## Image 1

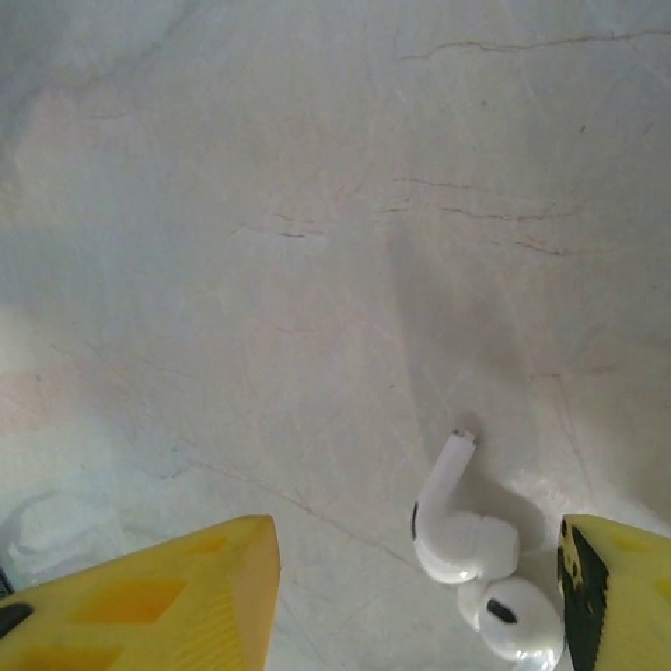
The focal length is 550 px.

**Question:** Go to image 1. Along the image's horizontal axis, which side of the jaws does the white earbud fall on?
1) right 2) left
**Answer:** 1) right

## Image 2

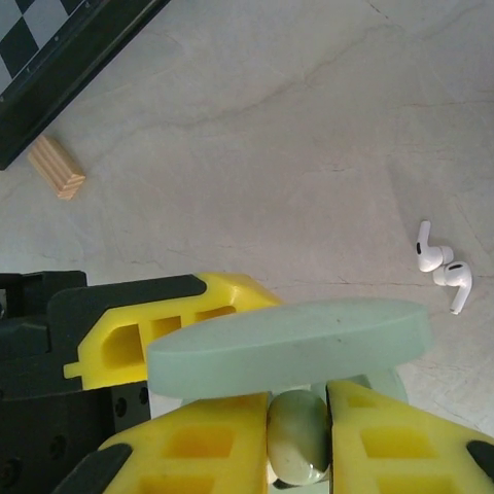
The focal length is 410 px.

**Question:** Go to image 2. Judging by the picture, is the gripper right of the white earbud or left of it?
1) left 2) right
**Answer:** 1) left

